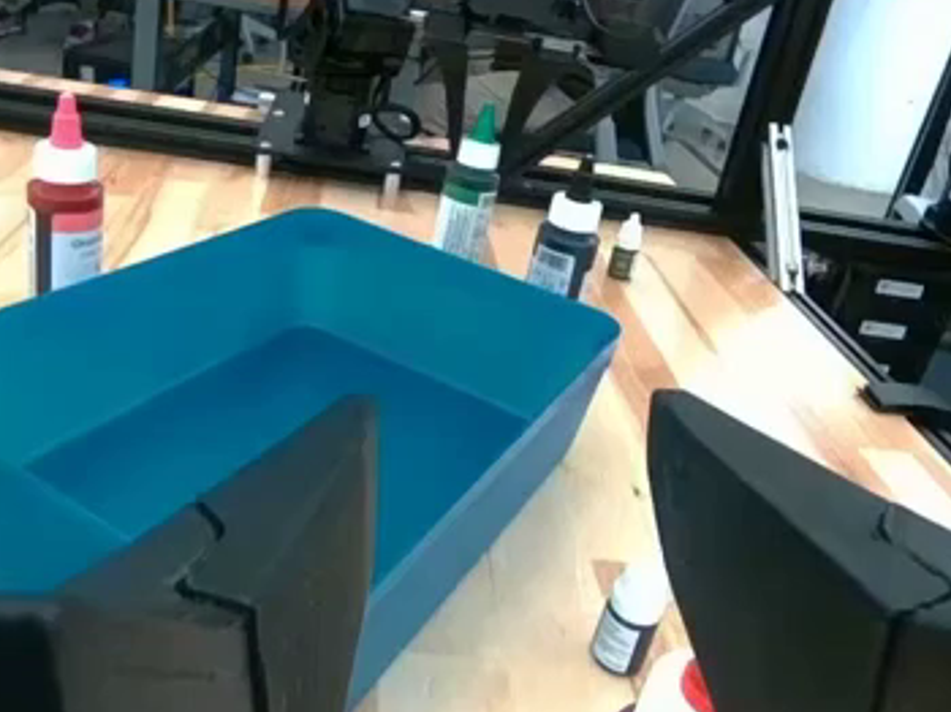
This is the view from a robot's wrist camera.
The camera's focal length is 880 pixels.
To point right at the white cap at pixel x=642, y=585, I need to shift 0.057 m right and 0.142 m down.
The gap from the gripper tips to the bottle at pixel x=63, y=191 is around 0.330 m.
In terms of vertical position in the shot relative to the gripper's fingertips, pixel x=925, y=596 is further down.
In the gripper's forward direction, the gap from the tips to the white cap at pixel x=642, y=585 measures 0.148 m.
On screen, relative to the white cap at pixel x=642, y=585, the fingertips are higher.
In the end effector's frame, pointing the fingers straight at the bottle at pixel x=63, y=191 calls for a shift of 0.176 m left and 0.038 m down.
